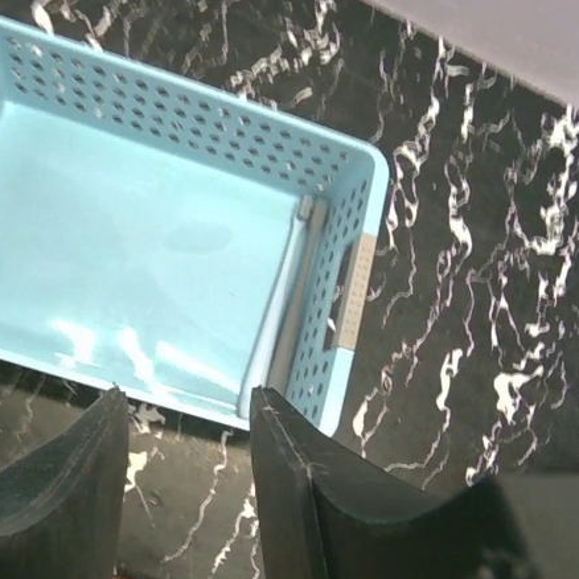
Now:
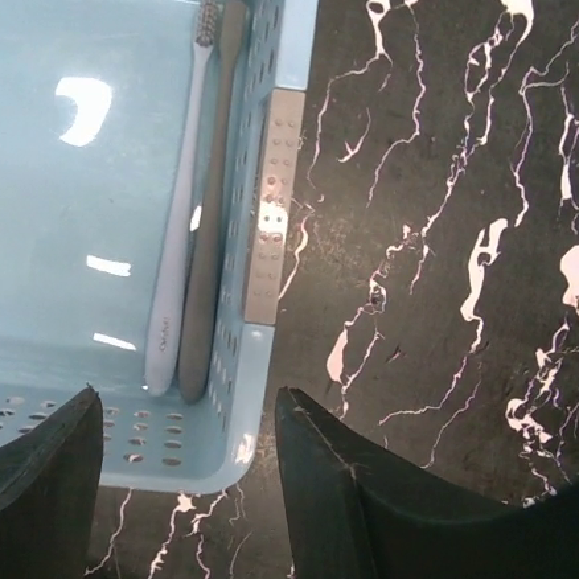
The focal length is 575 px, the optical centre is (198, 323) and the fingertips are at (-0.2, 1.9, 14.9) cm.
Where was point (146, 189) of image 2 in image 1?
[255, 290]
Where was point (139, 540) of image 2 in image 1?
[211, 536]
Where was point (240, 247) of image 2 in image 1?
[324, 316]
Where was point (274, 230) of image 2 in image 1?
[358, 301]
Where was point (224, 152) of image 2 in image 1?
[305, 278]
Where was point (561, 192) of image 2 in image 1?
[491, 340]
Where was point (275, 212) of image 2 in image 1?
[358, 291]
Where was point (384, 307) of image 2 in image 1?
[390, 391]
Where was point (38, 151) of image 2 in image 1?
[192, 260]
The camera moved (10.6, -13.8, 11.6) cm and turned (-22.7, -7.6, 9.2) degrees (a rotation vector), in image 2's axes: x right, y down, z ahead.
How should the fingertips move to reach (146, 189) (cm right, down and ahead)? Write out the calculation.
Same point in image 1: (255, 290)
Lens distortion: small
Without the rotation = (255, 290) rotated by (22.7, 7.6, -9.2) degrees = (318, 22)
Shift in x = 318 - 146 = 172 px
Pixels from centre = 318 - 198 = 120 px
Depth = (focal length * move right - pixels from centre * move ahead) / shift = (575 * 10.6 - 120 * 11.6) / 172 = (6095 - 1392) / 172 = 4703 / 172 = 27.3 cm
Right of the camera = (x - centre x) * depth / focal length = (146 - 198) * 27.3 / 575 = -2.5 cm
Down from the camera = (y - centre y) * depth / focal length = (189 - 323) * 27.3 / 575 = -6.4 cm
From the fingertips = (right, down, depth) - fingertips = (-2.5, -6.4, 27.3) - (-0.2, 1.9, 14.9) = (-2.3, -8.3, 12.4) cm
Between the fingers? no
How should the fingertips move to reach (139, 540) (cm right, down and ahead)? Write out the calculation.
Same point in image 1: (211, 536)
Lens distortion: small
Without the rotation = (211, 536) rotated by (22.7, 7.6, -9.2) degrees = (300, 290)
Shift in y = 290 - 540 = -250 px
Pixels from centre = 290 - 323 = -33 px
Depth = (focal length * move down - pixels from centre * move ahead) / shift = (575 * (-13.8) - (-33) * 11.6) / (-250) = (-7935 - (-382.8)) / (-250) = -7552.2 / (-250) = 30.2 cm
Right of the camera = (x - centre x) * depth / focal length = (139 - 198) * 30.2 / 575 = -3.1 cm
Down from the camera = (y - centre y) * depth / focal length = (540 - 323) * 30.2 / 575 = 11.4 cm
From the fingertips = (right, down, depth) - fingertips = (-3.1, 11.4, 30.2) - (-0.2, 1.9, 14.9) = (-2.9, 9.5, 15.3) cm
Between the fingers? no
